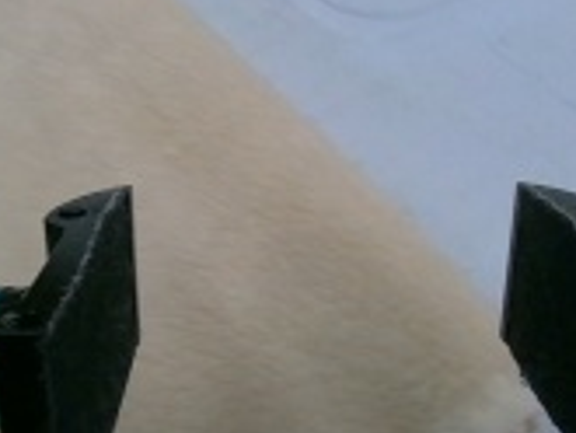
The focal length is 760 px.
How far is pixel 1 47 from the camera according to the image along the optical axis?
8.71 inches

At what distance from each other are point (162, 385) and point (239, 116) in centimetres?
7.7

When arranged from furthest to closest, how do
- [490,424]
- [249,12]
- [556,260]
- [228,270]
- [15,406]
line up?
[249,12]
[228,270]
[490,424]
[556,260]
[15,406]

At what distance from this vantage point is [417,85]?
0.204m

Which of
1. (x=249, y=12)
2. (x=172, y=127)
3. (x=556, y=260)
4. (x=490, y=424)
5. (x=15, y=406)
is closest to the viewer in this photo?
(x=15, y=406)

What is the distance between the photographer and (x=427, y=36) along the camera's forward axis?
0.709 ft

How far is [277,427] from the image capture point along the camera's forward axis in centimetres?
14.7

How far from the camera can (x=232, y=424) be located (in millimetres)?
147

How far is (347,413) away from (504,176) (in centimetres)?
7.2

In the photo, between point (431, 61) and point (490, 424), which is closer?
point (490, 424)

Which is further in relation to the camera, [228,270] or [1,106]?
[1,106]

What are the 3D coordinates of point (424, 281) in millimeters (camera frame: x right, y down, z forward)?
(29, 14, 166)

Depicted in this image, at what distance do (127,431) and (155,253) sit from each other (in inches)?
1.65

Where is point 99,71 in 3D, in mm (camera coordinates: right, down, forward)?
(-54, -41, 212)

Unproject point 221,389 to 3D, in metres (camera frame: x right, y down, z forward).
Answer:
(-0.013, 0.035, 0.152)

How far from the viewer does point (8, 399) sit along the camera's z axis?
2.75 inches

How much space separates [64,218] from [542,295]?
62mm

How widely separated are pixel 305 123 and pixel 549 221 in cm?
10.8

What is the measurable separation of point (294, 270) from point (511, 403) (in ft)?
0.170

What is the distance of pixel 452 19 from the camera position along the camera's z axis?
8.65 inches

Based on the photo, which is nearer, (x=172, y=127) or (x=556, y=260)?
(x=556, y=260)

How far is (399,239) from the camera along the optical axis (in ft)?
0.569

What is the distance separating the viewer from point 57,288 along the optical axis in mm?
77
